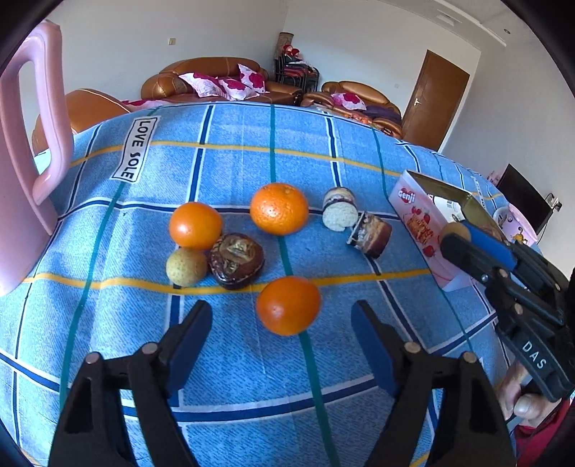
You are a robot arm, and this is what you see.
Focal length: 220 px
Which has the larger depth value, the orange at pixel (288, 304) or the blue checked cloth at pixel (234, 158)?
The blue checked cloth is more distant.
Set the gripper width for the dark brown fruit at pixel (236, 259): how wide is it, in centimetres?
Approximately 3.3 cm.
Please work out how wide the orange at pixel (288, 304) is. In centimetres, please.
I'd estimate 3.3 cm.
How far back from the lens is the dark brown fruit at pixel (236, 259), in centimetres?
Roughly 13.4 cm from the viewpoint.
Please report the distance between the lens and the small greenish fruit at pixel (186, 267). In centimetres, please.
About 12.2 cm from the camera.
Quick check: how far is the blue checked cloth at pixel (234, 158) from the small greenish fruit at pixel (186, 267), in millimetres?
139 mm or so.
